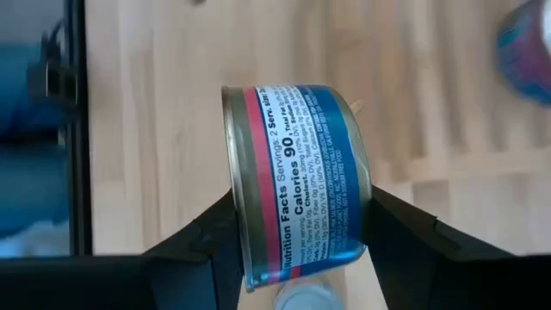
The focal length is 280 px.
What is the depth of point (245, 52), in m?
0.375
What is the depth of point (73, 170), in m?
0.373
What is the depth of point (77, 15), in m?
0.385
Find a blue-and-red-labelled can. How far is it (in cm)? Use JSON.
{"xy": [297, 182], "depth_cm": 8.5}
